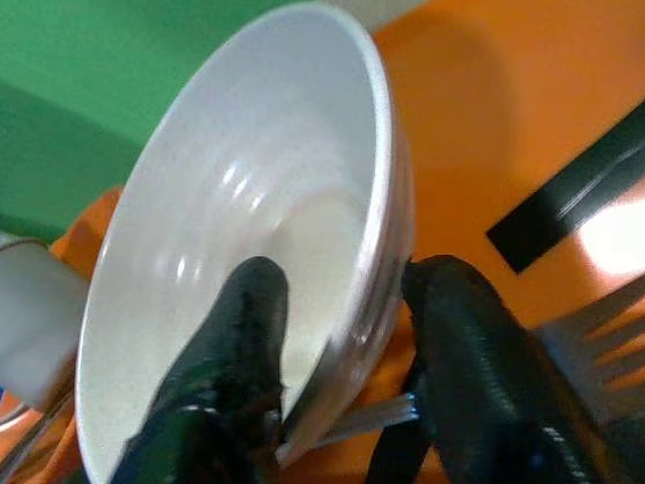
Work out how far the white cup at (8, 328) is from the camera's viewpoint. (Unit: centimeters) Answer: 26.0
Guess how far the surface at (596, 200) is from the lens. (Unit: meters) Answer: 0.124
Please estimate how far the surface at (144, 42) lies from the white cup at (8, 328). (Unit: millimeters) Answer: 193
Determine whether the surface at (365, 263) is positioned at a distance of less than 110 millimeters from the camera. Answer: Yes
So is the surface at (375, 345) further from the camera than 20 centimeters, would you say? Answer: No
